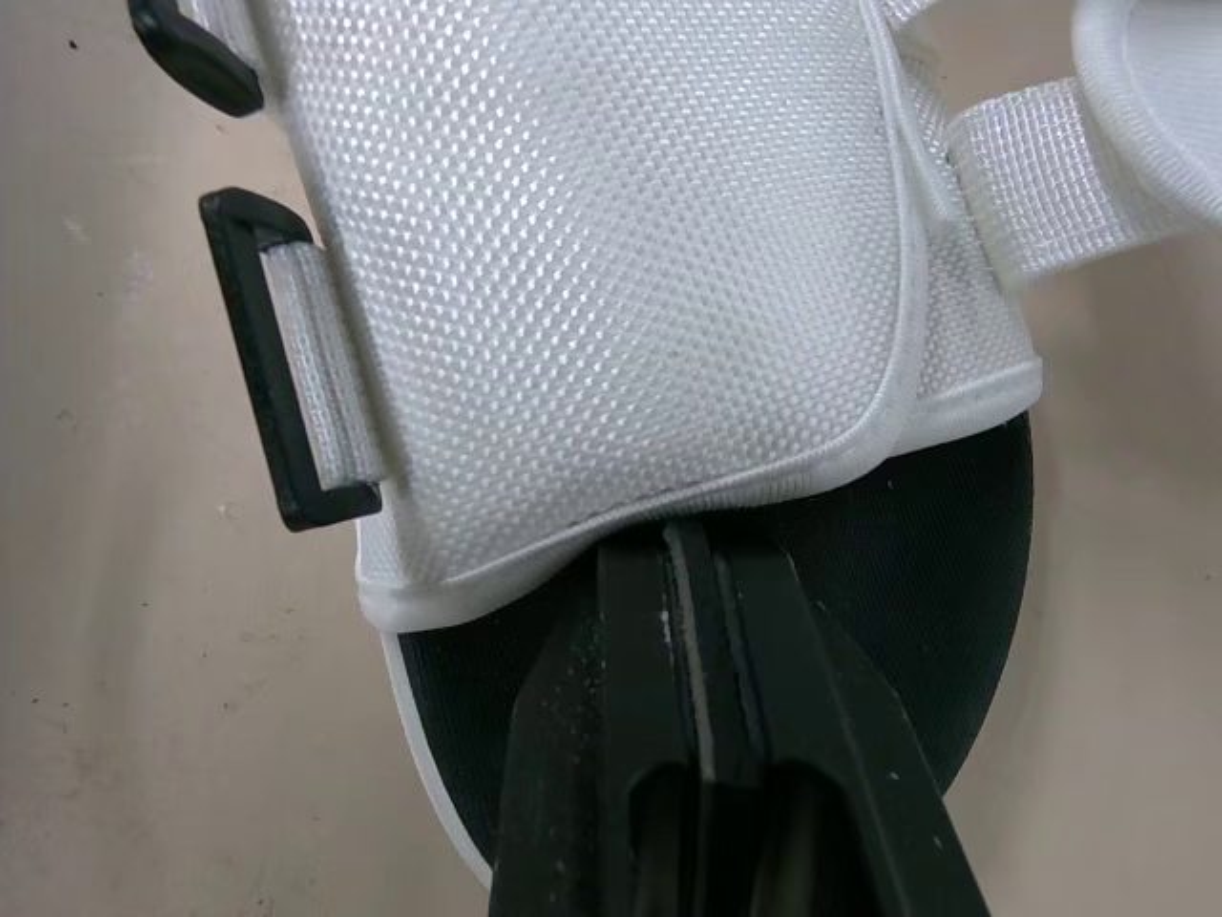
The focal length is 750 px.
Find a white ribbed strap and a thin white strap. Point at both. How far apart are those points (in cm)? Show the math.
White ribbed strap: at (333, 396), depth ≈ 7.2 cm
Thin white strap: at (1054, 195), depth ≈ 9.5 cm
Offset across the image ≈ 8.8 cm
Depth offset = 9.5 - 7.2 = 2.3 cm
Distance = √(offset across the image² + depth offset²) = √(8.8² + 2.3²) = 9.1 cm
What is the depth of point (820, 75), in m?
0.09
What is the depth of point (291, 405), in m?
0.07
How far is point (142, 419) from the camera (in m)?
0.11
